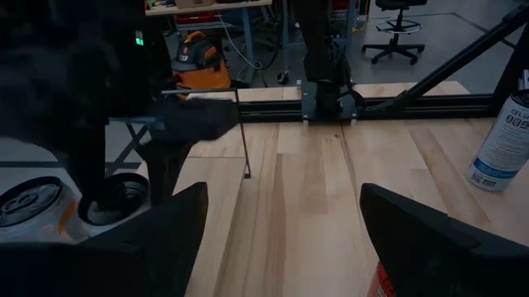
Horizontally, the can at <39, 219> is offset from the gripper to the left.
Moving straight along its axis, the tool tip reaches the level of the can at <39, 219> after 0.079 meters.
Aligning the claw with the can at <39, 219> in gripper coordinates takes 0.188 meters left and 0.066 meters down.
